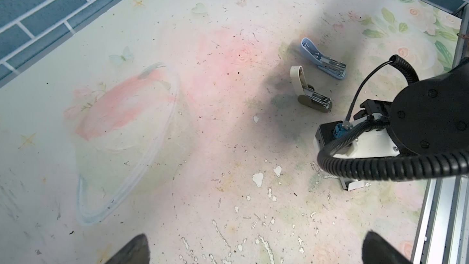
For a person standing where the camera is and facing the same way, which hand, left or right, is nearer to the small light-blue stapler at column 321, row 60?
Right.
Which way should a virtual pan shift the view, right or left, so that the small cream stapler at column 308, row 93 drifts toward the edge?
Left.
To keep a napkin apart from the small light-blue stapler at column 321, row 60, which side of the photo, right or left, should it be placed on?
Left.
